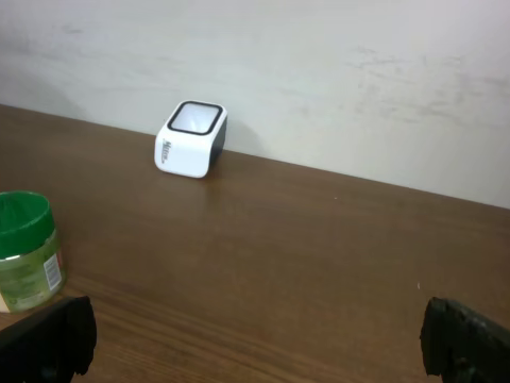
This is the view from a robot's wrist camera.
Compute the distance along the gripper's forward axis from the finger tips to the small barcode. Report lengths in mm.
roughly 171 mm

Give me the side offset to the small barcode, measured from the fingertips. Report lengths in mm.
left by 177 mm

